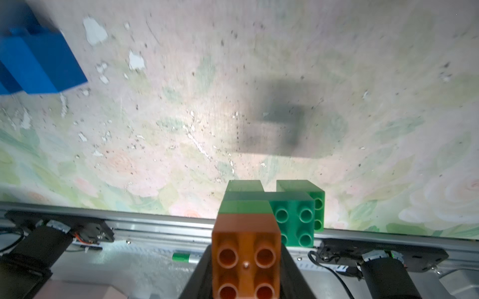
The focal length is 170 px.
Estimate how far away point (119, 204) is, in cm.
29.1
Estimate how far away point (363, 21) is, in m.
0.123
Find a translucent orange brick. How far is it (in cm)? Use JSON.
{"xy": [247, 235], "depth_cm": 6.6}
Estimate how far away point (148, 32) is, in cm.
14.0
